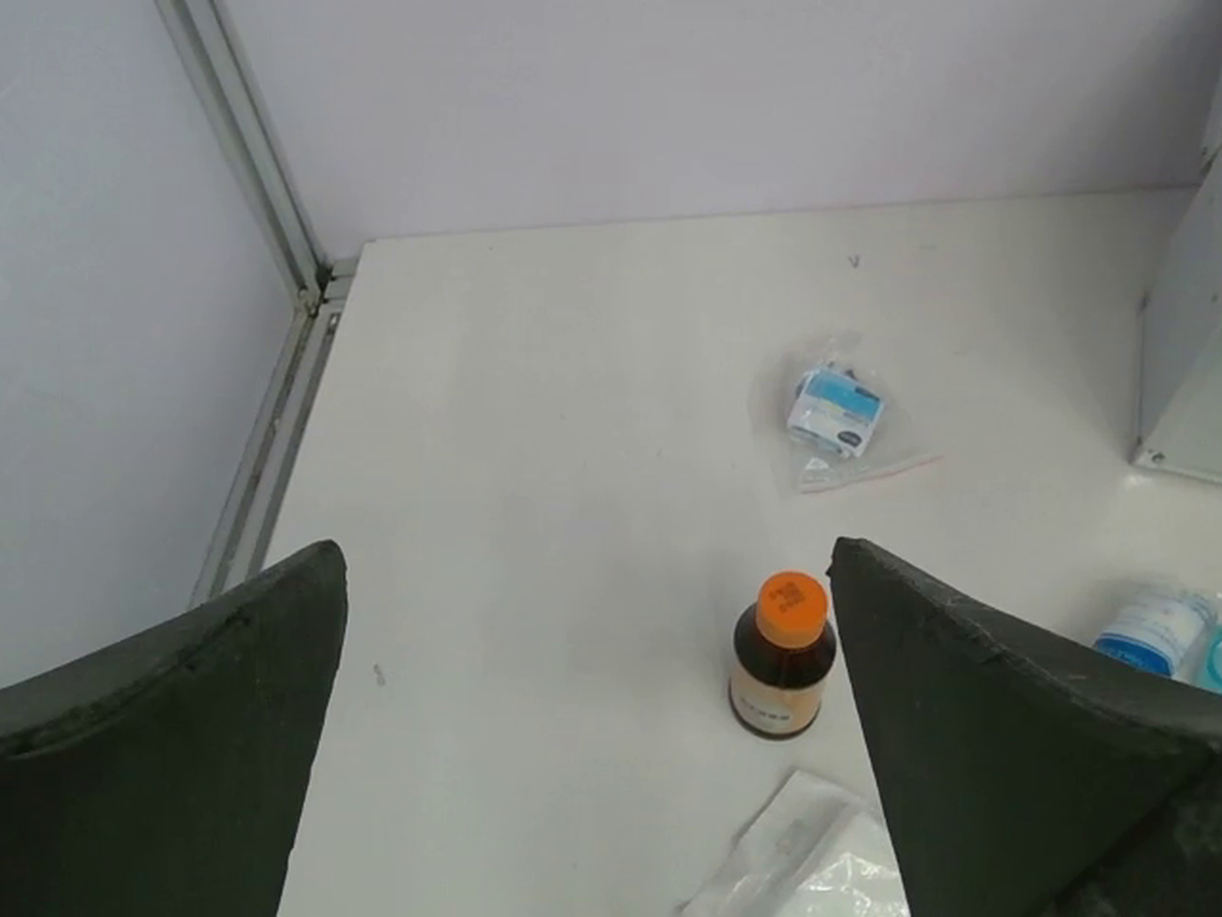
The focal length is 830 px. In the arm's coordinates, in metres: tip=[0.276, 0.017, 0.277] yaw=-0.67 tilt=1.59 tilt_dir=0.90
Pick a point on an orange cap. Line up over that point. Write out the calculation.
Orange cap: pixel (793, 606)
Spot straight below the gripper: (652, 912)
Offset right in the picture ~ 0.065 m
Offset up in the picture ~ 0.090 m
Picture right, in the arm's axes = (cos(yaw), sin(yaw)) = (cos(-0.67), sin(-0.67)) = (0.784, -0.621)
Picture up, in the arm's axes = (-sin(yaw), cos(yaw)) = (0.621, 0.784)
Move = offset right * picture right + offset up * picture up = 0.065 * (0.784, -0.621) + 0.090 * (0.621, 0.784) = (0.107, 0.030) m
Target = tip + move = (0.276, 0.017) + (0.107, 0.030) = (0.383, 0.047) m
Length of the move = sqrt(0.107**2 + 0.030**2) = 0.111 m
Already lined up (within 0.02 m)? 0.111 >= 0.02, so no
